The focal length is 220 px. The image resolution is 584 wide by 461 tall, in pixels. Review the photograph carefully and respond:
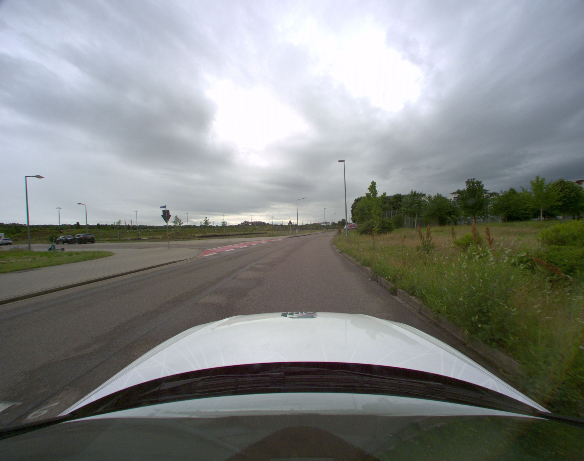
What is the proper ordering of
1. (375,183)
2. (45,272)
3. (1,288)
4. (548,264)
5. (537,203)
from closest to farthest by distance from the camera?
(548,264) < (1,288) < (45,272) < (375,183) < (537,203)

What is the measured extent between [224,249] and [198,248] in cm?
261

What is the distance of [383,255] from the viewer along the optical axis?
7.49 meters

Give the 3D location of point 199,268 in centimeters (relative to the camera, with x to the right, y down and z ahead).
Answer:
(-365, 145, 820)

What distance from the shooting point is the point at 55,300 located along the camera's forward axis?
4669mm

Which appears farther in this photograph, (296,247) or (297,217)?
(297,217)

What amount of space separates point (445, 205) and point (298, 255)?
59.0 m

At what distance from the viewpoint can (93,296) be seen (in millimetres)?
4843

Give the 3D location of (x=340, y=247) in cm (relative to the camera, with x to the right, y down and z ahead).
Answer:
(289, 114, 1426)

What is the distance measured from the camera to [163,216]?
19406 millimetres

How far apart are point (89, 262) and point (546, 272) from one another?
15.1 metres

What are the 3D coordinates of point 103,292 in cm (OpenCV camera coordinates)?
(-462, 149, 523)

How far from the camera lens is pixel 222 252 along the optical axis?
14015 mm

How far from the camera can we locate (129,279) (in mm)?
6645

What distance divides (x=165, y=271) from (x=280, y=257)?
499 cm

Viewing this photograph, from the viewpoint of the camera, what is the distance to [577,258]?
3.70 meters

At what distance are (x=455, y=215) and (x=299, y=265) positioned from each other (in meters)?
72.0

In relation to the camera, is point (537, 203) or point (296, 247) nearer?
point (296, 247)

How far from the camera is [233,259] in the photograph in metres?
10.6

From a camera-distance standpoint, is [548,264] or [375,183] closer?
[548,264]

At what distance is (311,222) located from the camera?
2751 inches

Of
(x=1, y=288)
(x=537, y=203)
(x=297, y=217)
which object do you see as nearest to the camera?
(x=1, y=288)

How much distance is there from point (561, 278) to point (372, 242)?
737 centimetres
